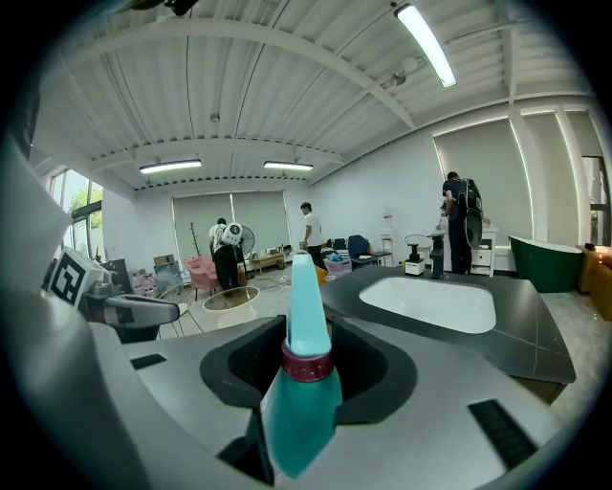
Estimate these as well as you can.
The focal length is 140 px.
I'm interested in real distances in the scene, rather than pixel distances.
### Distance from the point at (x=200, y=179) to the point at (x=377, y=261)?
About 16.4 feet.

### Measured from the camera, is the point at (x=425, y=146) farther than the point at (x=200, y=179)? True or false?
False.

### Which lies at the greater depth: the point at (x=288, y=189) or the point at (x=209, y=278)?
The point at (x=288, y=189).

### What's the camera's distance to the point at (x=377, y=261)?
About 7.7 feet.

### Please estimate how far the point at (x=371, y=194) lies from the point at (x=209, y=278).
About 13.3 feet.

